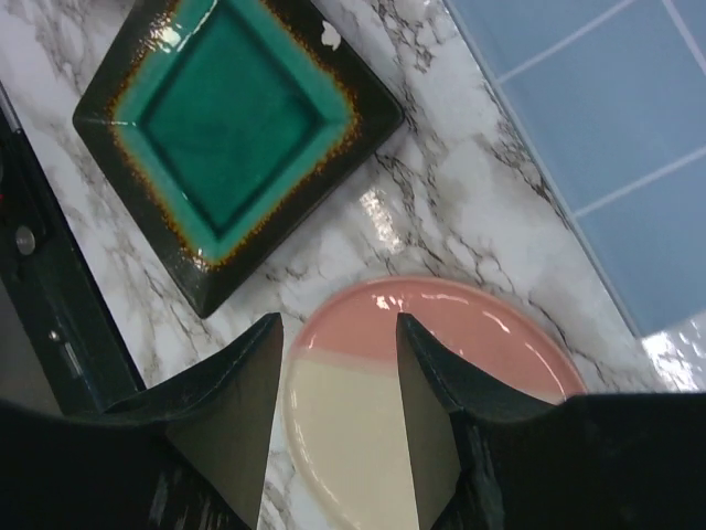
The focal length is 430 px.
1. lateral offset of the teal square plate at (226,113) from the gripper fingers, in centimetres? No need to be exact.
left: 8 cm
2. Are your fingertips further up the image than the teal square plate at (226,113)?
no
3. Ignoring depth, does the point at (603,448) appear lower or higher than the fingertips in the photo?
lower
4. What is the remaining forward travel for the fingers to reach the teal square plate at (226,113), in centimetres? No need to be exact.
about 20 cm
